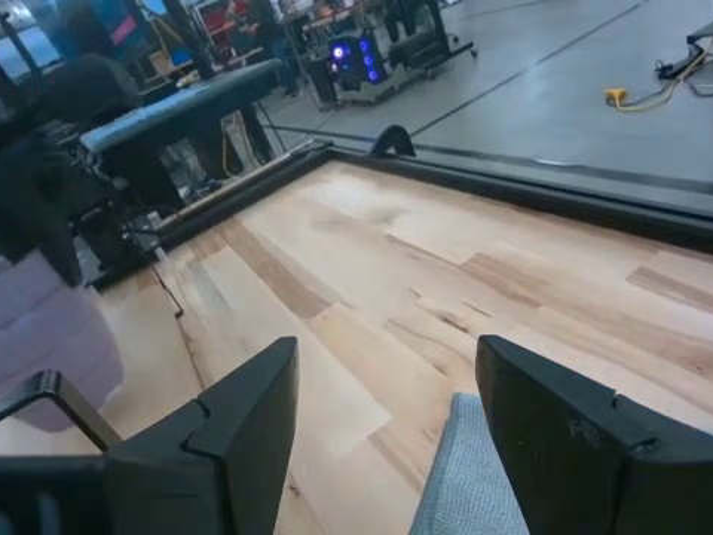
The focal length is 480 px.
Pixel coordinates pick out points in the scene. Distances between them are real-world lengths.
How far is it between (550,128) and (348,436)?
3.06m

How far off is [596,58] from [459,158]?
1587mm

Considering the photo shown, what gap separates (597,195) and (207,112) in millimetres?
918

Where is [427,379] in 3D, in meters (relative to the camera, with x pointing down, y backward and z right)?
(0.075, -0.323, 0.047)

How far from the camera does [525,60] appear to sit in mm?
4260

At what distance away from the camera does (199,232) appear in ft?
2.42

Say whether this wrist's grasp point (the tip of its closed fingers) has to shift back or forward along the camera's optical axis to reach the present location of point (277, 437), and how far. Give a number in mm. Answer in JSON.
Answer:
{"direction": "back", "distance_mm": 24}

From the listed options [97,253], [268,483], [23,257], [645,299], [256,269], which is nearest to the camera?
[268,483]

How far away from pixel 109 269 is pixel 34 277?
448 millimetres

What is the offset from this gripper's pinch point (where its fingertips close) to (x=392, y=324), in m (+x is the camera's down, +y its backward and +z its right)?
(0.026, -0.275, 0.022)

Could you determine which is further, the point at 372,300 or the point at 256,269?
the point at 256,269

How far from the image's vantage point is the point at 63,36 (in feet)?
3.44

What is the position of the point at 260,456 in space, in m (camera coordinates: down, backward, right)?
(0.031, -0.077, -0.016)

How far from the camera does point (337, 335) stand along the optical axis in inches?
15.66

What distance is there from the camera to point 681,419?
0.24m

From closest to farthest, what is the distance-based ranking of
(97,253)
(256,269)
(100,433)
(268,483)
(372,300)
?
(268,483), (100,433), (372,300), (256,269), (97,253)

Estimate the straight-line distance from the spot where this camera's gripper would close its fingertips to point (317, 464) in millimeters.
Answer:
215

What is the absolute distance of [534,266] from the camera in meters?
0.38

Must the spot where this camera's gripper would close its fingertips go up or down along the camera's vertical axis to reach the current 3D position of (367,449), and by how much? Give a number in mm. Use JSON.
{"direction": "down", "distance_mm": 91}

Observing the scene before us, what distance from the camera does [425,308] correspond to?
0.39 meters

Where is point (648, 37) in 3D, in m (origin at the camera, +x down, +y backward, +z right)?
(-1.723, -3.663, 2.188)

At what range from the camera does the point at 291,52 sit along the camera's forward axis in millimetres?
5035

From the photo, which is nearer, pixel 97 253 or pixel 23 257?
pixel 23 257

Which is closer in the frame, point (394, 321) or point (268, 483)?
point (268, 483)

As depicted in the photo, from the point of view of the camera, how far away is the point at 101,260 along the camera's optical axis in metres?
0.69

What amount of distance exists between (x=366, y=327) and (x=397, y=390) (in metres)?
0.08

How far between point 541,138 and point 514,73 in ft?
4.87
